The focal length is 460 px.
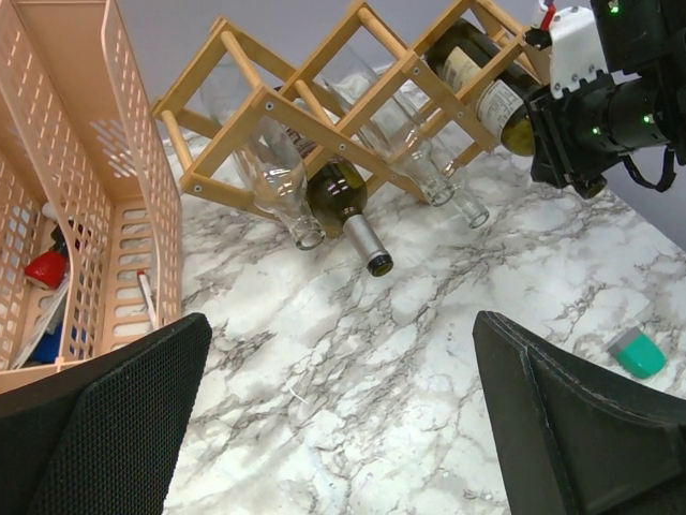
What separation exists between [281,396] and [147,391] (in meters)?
0.40

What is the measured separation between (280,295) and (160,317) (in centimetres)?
14.8

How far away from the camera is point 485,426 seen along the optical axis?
48.5 cm

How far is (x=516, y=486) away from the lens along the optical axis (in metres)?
0.11

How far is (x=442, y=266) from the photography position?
0.60 metres

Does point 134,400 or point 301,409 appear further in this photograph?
point 301,409

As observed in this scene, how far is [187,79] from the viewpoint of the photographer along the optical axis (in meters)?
0.47

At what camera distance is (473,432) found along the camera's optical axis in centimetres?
48.0

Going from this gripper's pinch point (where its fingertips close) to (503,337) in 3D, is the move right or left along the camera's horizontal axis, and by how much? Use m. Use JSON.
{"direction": "right", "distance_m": 0.043}

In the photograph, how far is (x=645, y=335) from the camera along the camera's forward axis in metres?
0.53

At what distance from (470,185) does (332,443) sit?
419 mm

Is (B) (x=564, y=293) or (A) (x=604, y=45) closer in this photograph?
(A) (x=604, y=45)

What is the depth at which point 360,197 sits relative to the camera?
53.4cm

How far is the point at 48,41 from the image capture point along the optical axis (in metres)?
0.43

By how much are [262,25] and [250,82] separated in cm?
29.7

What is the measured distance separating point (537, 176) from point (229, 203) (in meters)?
0.34

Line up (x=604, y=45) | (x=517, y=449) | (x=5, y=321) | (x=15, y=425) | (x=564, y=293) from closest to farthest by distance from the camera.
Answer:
(x=15, y=425) < (x=517, y=449) < (x=604, y=45) < (x=5, y=321) < (x=564, y=293)

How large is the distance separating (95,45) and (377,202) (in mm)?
371

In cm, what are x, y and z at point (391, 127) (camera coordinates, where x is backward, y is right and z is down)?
(-51.1, 5.4, -14.3)

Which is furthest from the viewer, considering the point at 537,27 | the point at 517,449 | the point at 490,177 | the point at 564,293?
the point at 490,177

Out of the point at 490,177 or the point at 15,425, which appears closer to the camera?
the point at 15,425

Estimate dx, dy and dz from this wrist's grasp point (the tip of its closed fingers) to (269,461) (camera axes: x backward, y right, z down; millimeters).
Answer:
(-304, -71, 179)

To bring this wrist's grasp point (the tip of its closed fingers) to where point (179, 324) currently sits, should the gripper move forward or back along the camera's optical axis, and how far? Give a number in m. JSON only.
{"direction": "back", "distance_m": 0.020}

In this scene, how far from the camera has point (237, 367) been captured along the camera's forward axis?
505 mm

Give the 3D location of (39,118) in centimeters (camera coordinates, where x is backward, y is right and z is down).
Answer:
(-42.3, -26.9, -12.3)

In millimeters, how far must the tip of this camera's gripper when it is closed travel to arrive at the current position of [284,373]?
375

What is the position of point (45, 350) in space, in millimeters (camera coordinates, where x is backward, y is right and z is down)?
(-441, -277, 87)
